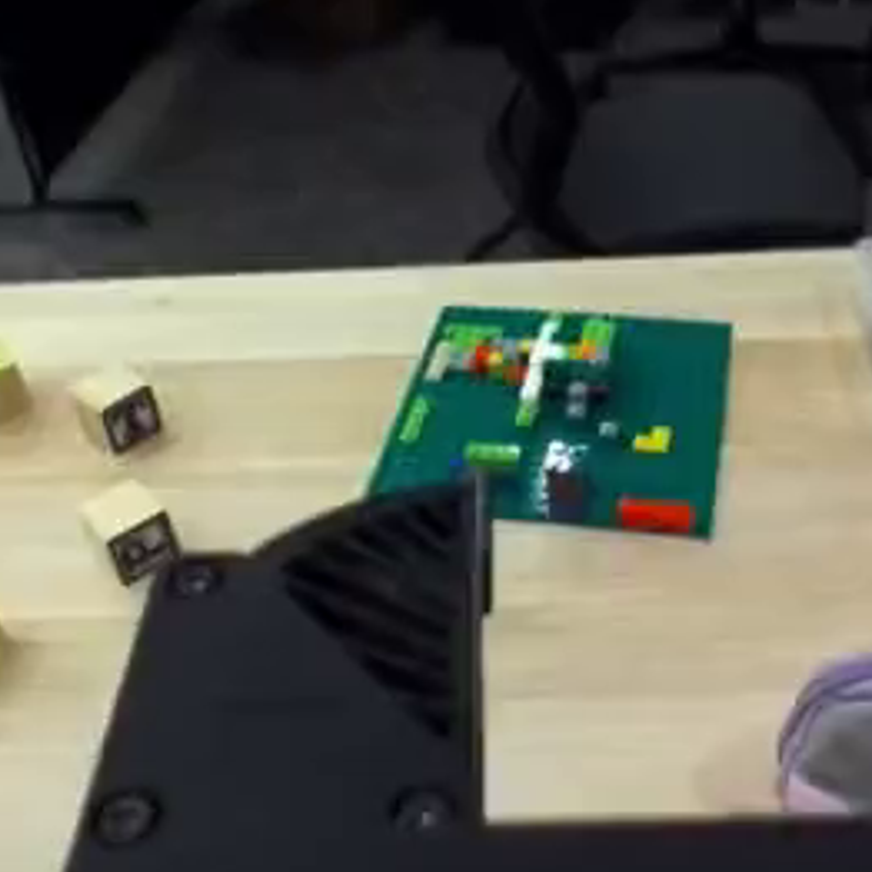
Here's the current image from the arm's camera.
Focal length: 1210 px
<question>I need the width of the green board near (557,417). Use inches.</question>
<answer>Approx. 6.4 inches</answer>
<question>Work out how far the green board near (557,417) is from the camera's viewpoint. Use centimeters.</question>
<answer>Approx. 59.9 centimeters</answer>
